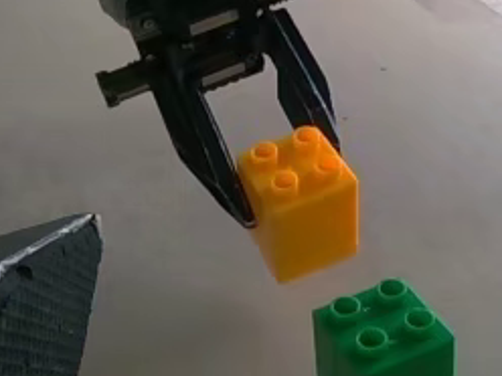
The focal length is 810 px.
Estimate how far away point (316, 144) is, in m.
0.277
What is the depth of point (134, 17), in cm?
29.8
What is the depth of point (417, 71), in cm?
45.7
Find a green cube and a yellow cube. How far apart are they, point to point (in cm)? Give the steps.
Green cube: at (383, 362), depth ~ 21.9 cm
Yellow cube: at (300, 201), depth ~ 26.5 cm
Difference in the image plane ~ 4.7 cm
Depth difference = 26.5 - 21.9 = 4.6 cm
Distance = sqrt(difference in the image plane**2 + depth difference**2) = sqrt(4.7**2 + 4.6**2) = 6.6 cm
